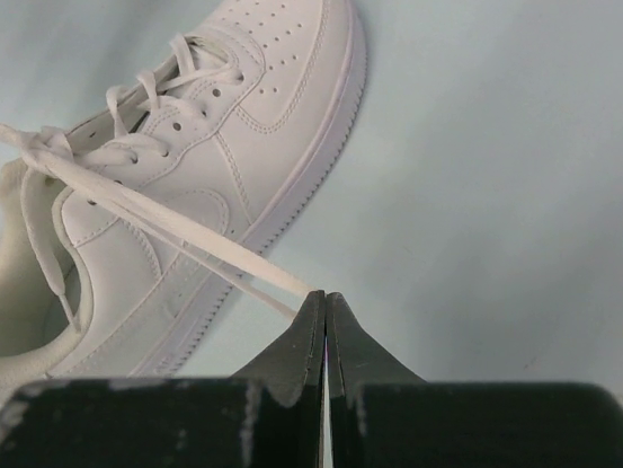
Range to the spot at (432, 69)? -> 0.254 meters
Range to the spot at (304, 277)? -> 0.258 meters
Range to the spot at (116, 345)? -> 0.213 meters
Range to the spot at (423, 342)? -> 0.228 meters
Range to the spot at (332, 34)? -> 0.236 meters
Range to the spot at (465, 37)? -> 0.251 meters
